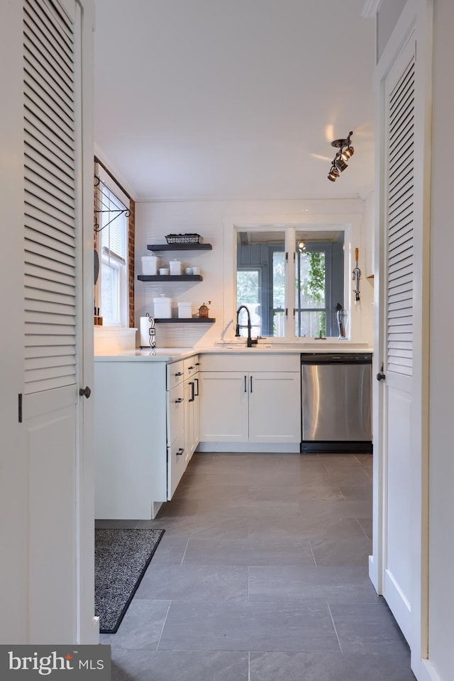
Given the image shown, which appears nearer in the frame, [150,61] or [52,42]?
[52,42]

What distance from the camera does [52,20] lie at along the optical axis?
112 cm

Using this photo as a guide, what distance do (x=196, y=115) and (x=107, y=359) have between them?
1.78 m

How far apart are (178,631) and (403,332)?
4.47ft

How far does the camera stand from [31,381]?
1.04 m

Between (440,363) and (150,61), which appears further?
(150,61)

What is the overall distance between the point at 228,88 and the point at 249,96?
160mm

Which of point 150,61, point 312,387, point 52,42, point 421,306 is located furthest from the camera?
point 312,387

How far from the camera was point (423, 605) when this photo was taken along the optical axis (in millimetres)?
1339

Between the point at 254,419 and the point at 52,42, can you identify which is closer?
the point at 52,42

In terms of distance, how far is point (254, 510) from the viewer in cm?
275

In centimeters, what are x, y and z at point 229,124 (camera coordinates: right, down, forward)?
(2, -154, 313)

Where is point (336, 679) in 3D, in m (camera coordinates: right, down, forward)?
(0.34, 1.06, 1.38)

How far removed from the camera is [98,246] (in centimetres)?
360

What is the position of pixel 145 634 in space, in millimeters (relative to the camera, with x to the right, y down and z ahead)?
(-293, 1061, 1590)

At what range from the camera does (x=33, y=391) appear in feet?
3.44

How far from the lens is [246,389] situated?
163 inches

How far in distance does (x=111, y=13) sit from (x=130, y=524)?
2662mm

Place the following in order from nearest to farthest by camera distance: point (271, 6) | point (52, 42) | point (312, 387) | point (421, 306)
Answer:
1. point (52, 42)
2. point (421, 306)
3. point (271, 6)
4. point (312, 387)

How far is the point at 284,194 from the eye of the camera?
4676 mm

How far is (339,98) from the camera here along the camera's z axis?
283 cm

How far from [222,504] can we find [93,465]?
65.1 inches

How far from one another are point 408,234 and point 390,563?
126 cm
